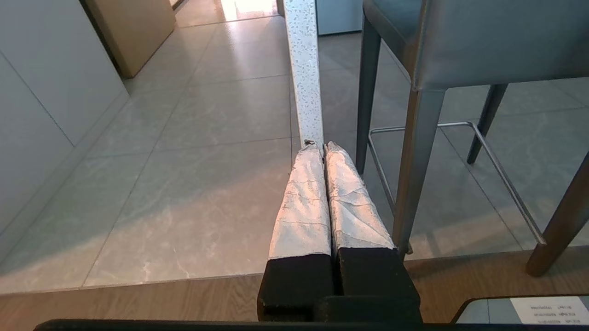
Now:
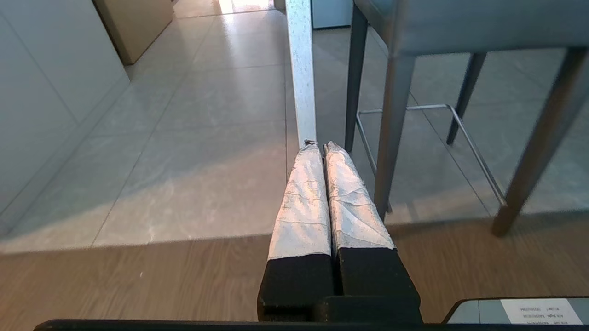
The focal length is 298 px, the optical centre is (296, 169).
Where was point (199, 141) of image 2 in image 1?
[199, 163]
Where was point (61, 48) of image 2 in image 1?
[54, 67]
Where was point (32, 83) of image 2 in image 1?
[22, 107]
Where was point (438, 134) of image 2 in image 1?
[457, 152]
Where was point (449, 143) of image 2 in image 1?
[470, 163]
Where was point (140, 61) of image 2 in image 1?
[140, 74]
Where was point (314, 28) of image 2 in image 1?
[319, 35]
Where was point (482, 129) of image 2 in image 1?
[505, 146]
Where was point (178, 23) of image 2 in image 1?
[180, 32]
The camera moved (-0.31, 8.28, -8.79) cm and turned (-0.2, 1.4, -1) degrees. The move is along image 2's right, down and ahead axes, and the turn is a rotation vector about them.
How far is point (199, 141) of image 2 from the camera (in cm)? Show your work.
In image 1: (199, 163)
Lens distortion: small
With the camera's turn undone = (199, 163) rotated by (0.2, -1.4, 1) degrees = (191, 160)
Shift in y = 160 − 141 = 19 px
Pixels from centre = 160 − 169 = -9 px
Depth = (focal length × move down − pixels from centre × move ahead) ÷ shift = (298 × 8.28 − (-9) × (-8.79)) ÷ 19 = (2467.44 − 79.11) ÷ 19 = 2388.33 ÷ 19 = 125.7 cm
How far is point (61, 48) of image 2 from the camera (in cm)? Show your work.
In image 1: (54, 67)
Lens distortion: small
With the camera's turn undone = (54, 67) rotated by (0.2, -1.4, 1) degrees = (43, 59)
Shift in x = 43 − 61 = -18 px
Pixels from centre = 43 − 296 = -253 px
Depth = (focal length × move right − pixels from centre × move ahead) ÷ shift = (298 × (-0.31) − (-253) × (-8.79)) ÷ (-18) = (-92.38 − 2223.87) ÷ (-18) = -2316.25 ÷ (-18) = 128.7 cm
